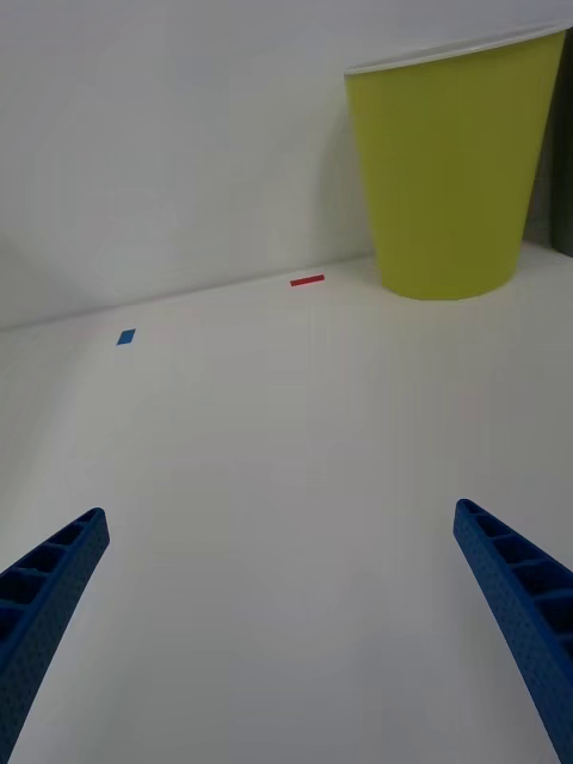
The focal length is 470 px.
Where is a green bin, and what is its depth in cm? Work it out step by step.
Pixel: (454, 167)
Edge pixels: (455, 55), (497, 288)
Size in the image = √((497 − 455)² + (288 − 55)²) = 237 px
True size ≈ 23.6 cm
Distance = focal length × true size / size in the image = 470 × 23.6 / 237 = 46.8 cm
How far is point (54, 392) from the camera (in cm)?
51.9
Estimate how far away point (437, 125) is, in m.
0.41
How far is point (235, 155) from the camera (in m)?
0.58
